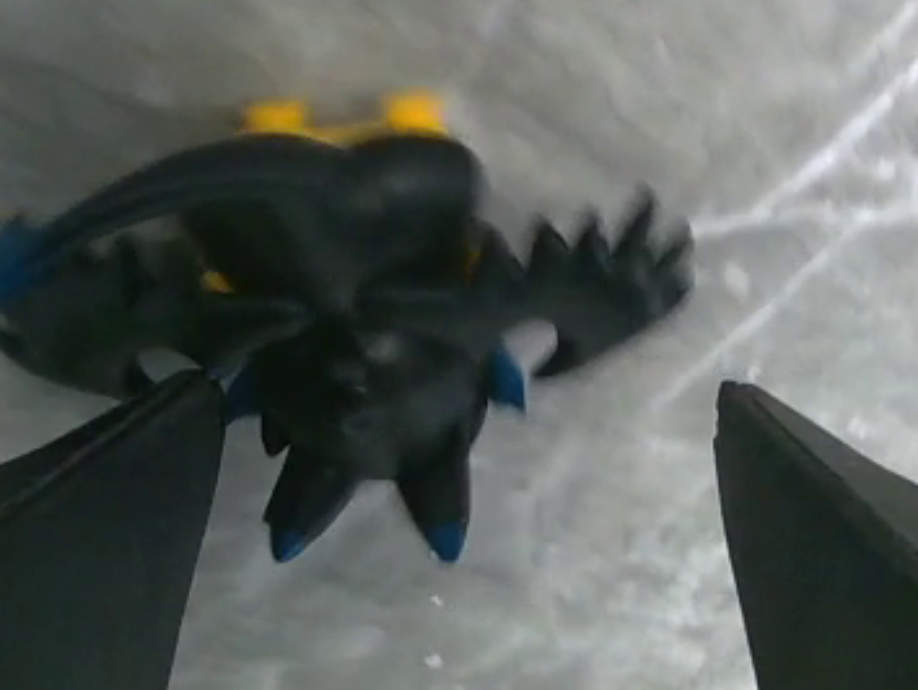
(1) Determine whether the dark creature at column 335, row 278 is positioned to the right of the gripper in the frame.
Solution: no
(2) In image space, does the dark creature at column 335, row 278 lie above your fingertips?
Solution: yes
